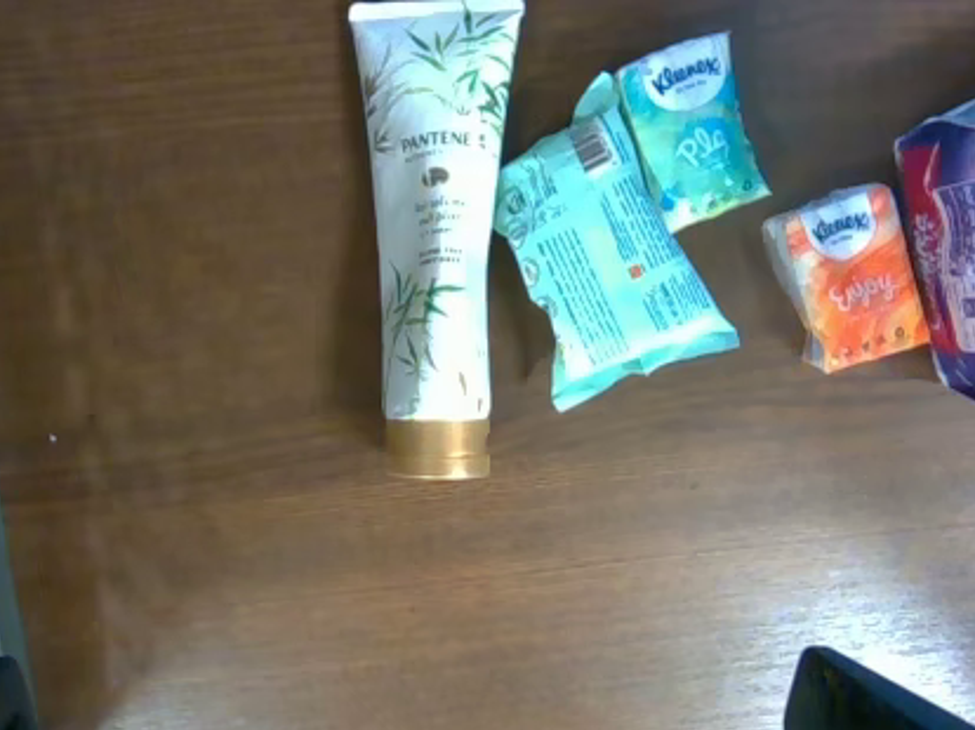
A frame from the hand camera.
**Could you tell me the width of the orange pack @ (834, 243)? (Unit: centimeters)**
5.4

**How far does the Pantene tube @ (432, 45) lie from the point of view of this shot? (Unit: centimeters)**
32.9

